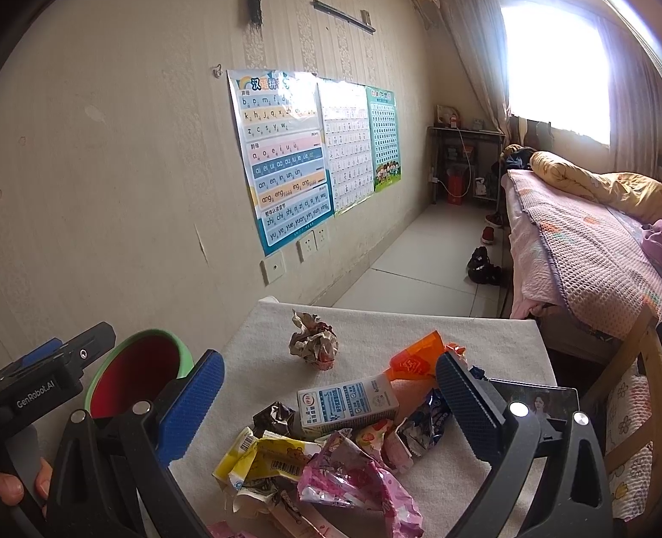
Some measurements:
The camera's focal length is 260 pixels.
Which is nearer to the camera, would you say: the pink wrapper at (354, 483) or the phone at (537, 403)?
the pink wrapper

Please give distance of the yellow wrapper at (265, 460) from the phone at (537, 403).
approximately 341mm

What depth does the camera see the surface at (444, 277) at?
approximately 1312mm

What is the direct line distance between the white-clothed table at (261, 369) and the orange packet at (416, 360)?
approximately 229mm

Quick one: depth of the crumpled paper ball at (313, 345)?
approximately 332mm

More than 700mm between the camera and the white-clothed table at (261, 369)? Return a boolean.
false

